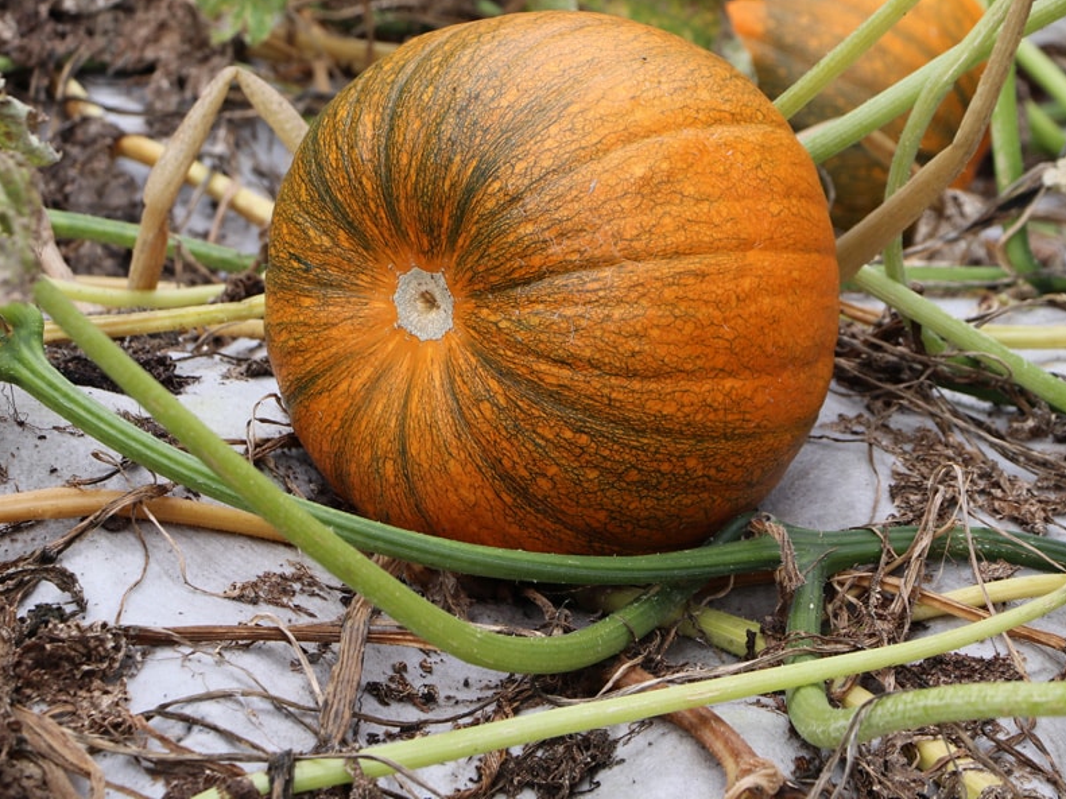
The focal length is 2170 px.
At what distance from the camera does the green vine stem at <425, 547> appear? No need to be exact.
89 cm
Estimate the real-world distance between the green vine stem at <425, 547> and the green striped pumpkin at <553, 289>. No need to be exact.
12 cm
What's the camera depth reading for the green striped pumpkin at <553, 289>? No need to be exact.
90 cm
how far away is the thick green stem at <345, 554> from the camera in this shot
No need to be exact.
81 cm
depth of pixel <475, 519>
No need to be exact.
93 cm
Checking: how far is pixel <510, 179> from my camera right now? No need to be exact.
91 cm
